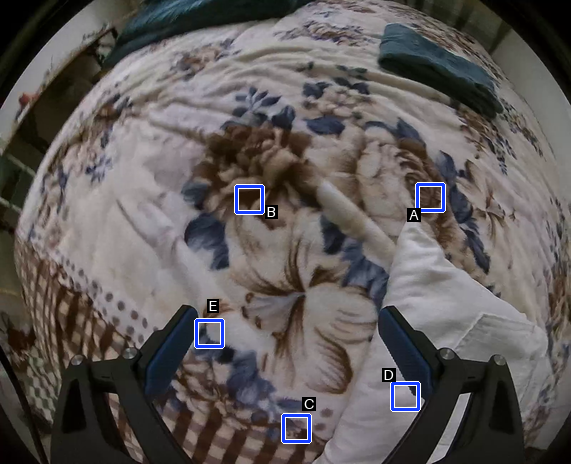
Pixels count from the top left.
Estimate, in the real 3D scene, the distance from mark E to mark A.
286mm.
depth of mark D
134mm.
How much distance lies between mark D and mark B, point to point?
245mm.
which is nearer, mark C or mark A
Mark C.
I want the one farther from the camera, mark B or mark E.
Mark B.
